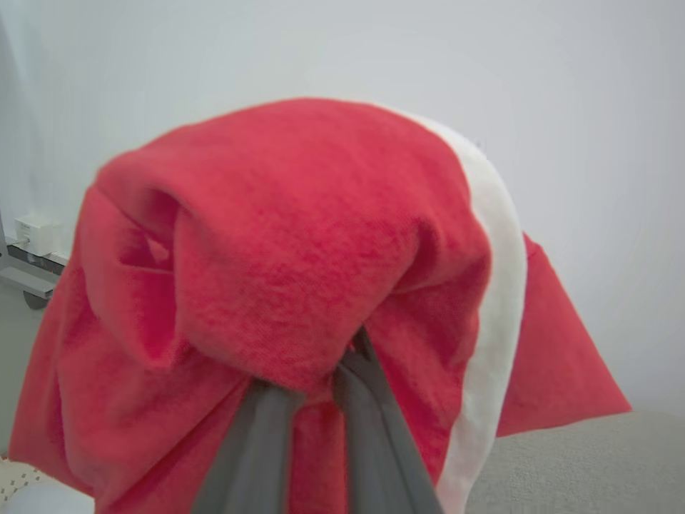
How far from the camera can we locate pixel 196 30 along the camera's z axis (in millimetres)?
664

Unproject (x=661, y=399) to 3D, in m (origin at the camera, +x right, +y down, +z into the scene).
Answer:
(0.637, 0.282, 0.673)

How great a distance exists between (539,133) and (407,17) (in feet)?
0.92

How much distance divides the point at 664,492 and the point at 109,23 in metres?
1.11

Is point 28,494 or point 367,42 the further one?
point 367,42

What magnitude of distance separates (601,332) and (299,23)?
2.579 ft

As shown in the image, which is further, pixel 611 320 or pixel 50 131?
pixel 50 131

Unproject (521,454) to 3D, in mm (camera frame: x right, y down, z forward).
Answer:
(175, 193, 331)

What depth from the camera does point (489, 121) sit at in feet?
1.97

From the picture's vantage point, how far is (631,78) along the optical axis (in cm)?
53.3

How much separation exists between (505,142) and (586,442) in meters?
0.46

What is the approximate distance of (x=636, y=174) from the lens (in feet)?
1.87

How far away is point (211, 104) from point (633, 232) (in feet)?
2.63

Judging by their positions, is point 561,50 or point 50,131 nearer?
point 561,50

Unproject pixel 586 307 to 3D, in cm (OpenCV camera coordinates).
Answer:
(45.4, 9.3, 65.4)

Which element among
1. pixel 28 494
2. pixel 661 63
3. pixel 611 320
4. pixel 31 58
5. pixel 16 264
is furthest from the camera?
pixel 16 264

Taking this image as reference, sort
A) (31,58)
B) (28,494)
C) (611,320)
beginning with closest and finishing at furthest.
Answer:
(28,494)
(611,320)
(31,58)

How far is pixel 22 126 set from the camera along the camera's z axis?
0.83 meters

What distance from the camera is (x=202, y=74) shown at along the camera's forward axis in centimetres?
68.7

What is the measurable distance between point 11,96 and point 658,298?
1.46 metres

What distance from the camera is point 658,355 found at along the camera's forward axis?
0.65 meters

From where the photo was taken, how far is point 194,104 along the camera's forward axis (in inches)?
27.97

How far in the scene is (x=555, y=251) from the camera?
25.03 inches
